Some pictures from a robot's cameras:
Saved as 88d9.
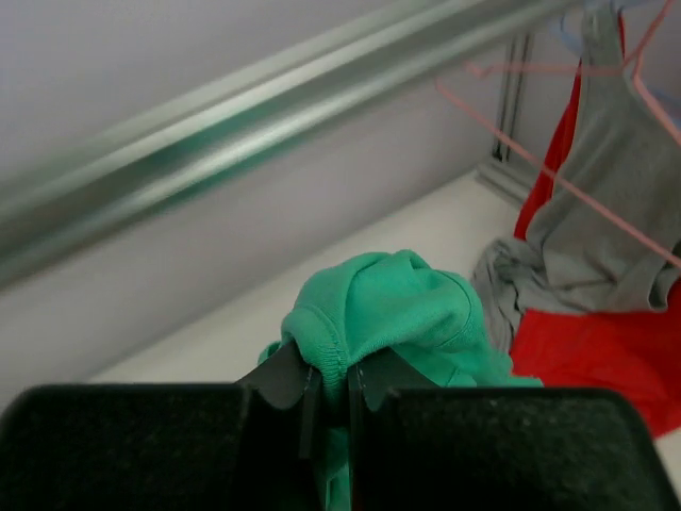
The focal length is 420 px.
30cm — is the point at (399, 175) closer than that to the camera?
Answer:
No
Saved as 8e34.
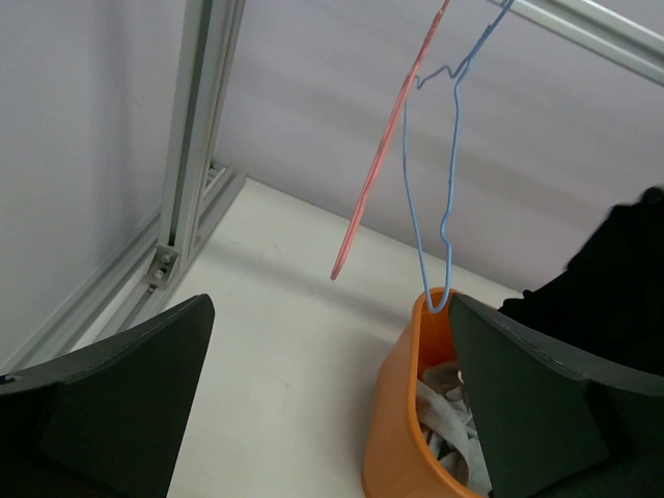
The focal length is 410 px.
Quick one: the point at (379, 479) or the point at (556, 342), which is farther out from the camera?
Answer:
point at (379, 479)
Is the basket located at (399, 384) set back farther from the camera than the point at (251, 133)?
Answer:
No
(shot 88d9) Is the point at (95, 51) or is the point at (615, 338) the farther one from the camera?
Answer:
point at (615, 338)
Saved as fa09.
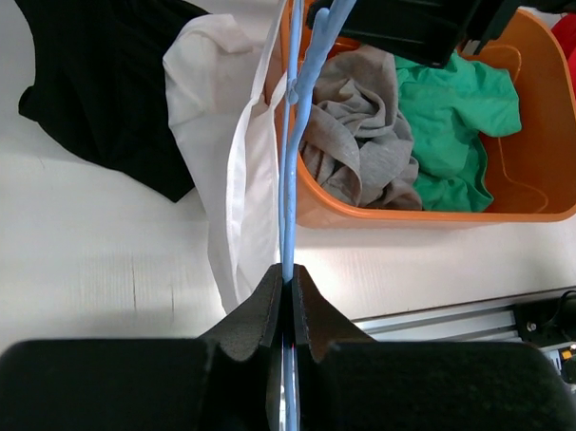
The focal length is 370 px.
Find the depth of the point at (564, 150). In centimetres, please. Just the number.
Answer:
47
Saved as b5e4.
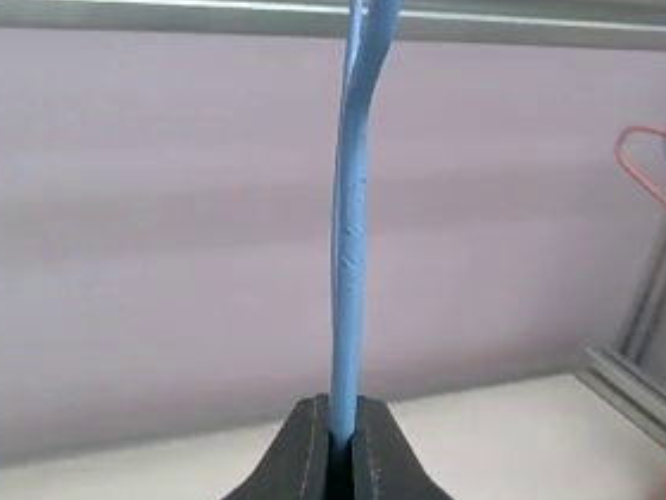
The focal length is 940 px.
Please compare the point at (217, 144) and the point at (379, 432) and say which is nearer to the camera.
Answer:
point at (379, 432)
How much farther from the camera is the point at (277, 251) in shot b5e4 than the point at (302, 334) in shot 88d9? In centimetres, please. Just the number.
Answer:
73
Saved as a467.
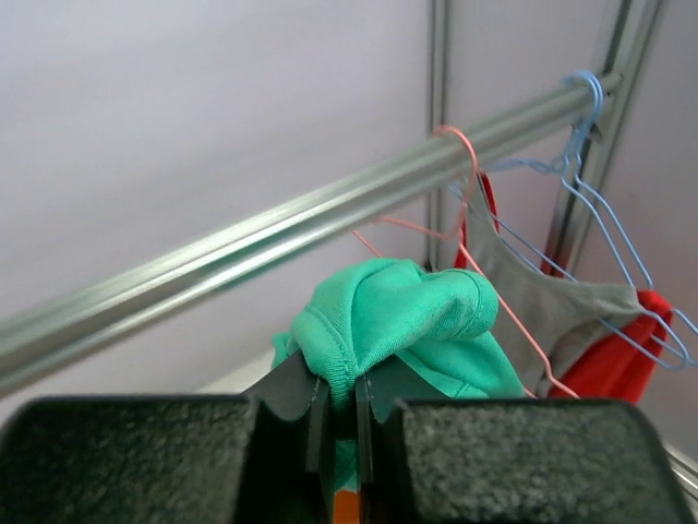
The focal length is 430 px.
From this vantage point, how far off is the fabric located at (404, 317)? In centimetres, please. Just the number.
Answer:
11
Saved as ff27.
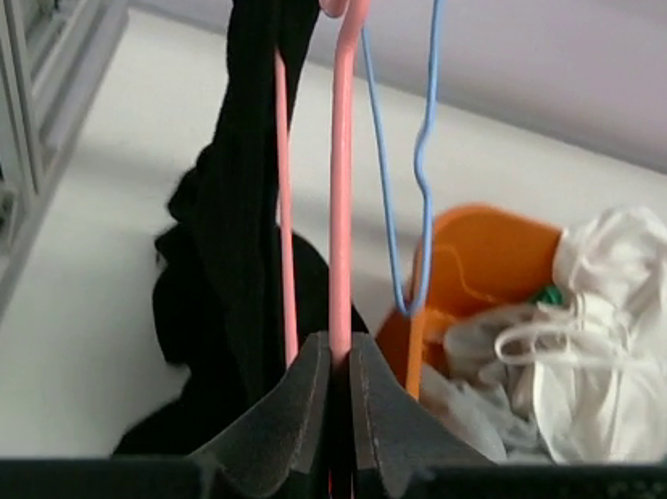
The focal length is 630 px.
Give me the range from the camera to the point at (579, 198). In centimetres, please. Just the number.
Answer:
81
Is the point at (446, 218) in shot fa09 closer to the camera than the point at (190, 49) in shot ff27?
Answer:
Yes
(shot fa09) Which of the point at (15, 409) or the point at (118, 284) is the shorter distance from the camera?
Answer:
point at (15, 409)
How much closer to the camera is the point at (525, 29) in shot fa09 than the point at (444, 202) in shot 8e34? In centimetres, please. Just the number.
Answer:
39
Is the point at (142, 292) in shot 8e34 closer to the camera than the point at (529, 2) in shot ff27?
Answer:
Yes
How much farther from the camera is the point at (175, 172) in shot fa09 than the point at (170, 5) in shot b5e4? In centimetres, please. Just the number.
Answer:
14
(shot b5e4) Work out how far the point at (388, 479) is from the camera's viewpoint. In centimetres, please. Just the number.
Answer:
11
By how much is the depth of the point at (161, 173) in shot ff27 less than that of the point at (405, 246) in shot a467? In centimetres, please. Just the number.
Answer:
32
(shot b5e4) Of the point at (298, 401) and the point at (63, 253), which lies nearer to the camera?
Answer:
point at (63, 253)
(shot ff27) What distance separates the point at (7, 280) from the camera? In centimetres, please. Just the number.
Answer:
52
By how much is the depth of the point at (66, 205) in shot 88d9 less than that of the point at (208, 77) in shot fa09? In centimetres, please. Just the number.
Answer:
30
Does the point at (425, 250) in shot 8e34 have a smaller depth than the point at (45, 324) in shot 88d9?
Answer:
No
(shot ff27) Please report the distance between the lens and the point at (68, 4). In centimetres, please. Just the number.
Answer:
77
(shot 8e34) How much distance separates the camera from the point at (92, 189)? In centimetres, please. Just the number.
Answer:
52
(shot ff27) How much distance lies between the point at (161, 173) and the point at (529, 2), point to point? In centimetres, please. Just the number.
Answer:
47
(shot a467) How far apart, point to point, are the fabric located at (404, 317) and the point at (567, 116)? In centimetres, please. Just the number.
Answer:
37
